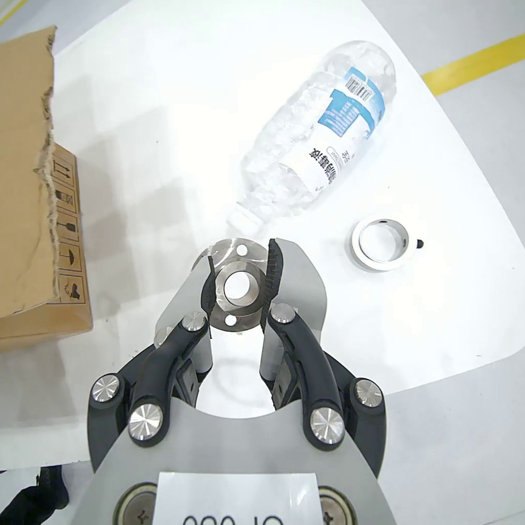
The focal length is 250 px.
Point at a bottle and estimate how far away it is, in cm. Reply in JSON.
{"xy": [322, 140], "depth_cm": 18.4}
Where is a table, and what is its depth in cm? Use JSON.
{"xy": [448, 298], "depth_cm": 19.2}
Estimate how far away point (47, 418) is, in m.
0.278
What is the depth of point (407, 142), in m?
0.217
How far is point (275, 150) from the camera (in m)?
0.209
